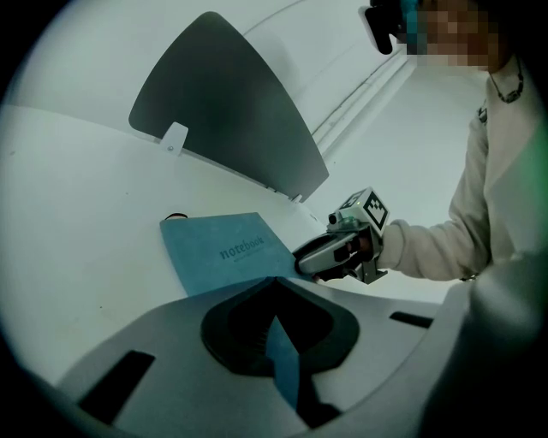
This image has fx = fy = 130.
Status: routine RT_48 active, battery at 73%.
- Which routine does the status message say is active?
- The active routine is RT_48.
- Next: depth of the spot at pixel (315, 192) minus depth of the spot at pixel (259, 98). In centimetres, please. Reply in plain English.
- From the camera, the spot at pixel (315, 192) is more distant than the spot at pixel (259, 98) by 61.0 cm.
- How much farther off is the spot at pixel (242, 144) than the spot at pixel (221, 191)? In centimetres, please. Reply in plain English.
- The extra depth of the spot at pixel (242, 144) over the spot at pixel (221, 191) is 4.9 cm.
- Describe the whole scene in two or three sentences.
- A blue notebook lies on a white surface, with a dark grey panel standing behind it. On the right, a person in a light long-sleeved top, whose face is blurred out, holds a gripper device with a black-and-white square marker on it next to the notebook. Part of the camera's own gripper fills the bottom of the view.
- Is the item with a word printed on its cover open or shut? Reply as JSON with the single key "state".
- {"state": "shut"}
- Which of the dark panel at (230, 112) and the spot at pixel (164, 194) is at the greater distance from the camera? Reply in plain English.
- From the camera's viewpoint, the farther of the dark panel at (230, 112) and the spot at pixel (164, 194) is the dark panel at (230, 112).
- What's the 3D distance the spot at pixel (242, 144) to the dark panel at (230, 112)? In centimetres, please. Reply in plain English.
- Measured point to point, the spot at pixel (242, 144) and the dark panel at (230, 112) are 8.3 cm apart.
